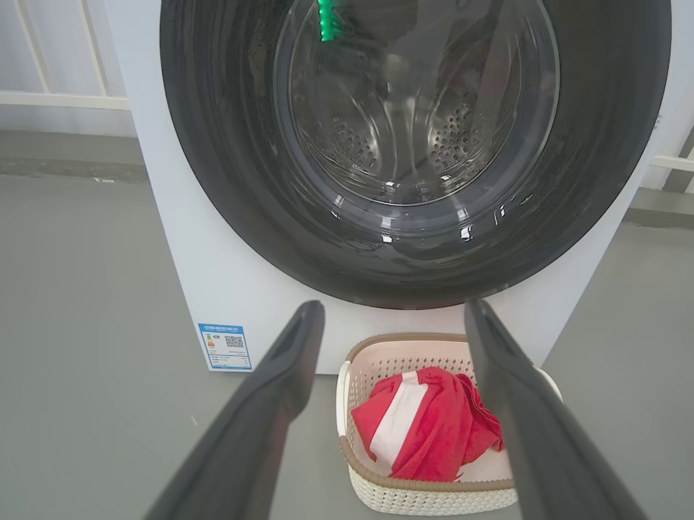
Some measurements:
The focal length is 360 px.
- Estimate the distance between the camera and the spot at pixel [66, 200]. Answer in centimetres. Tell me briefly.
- 115.4 cm or so.
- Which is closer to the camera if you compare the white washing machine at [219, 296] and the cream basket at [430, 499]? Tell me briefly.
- Should be the cream basket.
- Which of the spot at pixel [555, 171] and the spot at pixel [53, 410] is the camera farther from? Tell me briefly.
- The spot at pixel [53, 410].
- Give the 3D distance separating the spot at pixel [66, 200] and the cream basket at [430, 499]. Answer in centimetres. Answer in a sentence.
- It's about 129.6 cm.
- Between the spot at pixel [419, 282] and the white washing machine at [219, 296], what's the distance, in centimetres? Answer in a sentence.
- They're about 29.0 cm apart.
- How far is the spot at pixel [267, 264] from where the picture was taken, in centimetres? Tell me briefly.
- 49.3 cm or so.
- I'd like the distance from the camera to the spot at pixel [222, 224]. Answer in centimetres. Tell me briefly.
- Somewhere near 46.0 cm.
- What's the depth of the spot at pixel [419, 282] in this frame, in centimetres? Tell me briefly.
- 43.5 cm, roughly.
